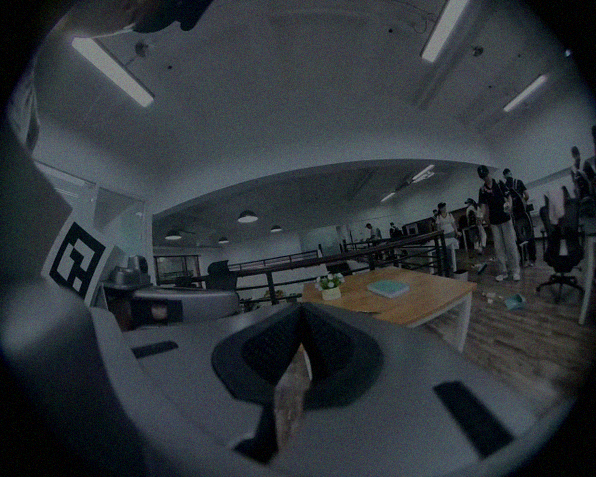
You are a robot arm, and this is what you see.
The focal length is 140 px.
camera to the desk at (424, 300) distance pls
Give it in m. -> about 0.53 metres
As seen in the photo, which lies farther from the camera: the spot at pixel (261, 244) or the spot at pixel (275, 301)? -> the spot at pixel (261, 244)
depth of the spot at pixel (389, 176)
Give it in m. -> about 4.50 metres
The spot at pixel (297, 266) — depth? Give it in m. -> about 1.61 metres
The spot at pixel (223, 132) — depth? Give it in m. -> about 1.77 metres
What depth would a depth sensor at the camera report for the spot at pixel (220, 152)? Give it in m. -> about 1.77 metres
